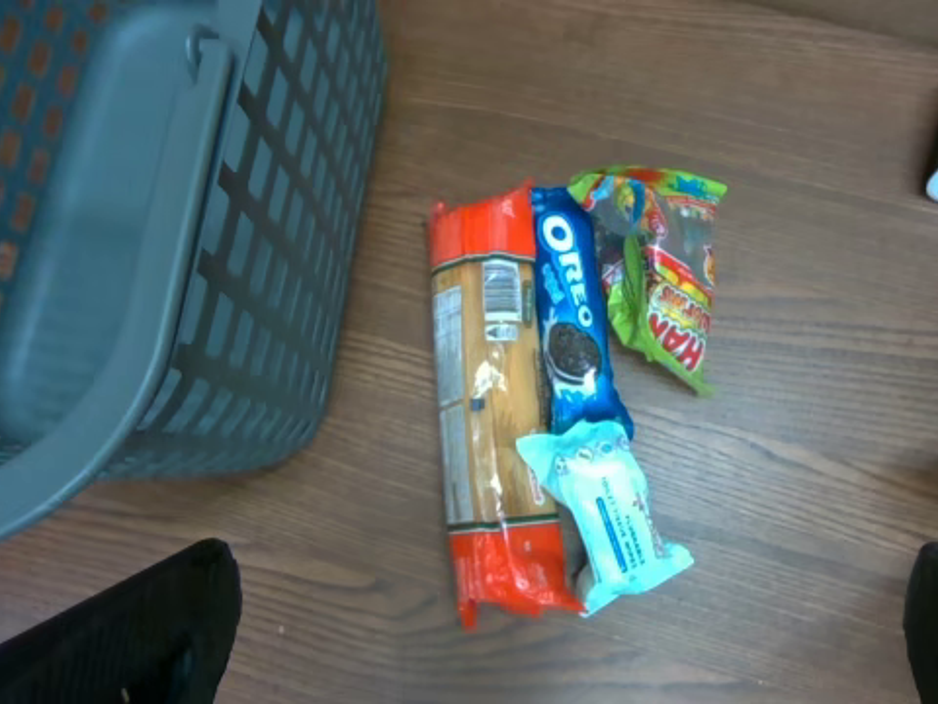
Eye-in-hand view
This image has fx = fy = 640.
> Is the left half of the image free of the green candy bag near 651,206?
Yes.
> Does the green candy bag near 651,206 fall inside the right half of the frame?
Yes.
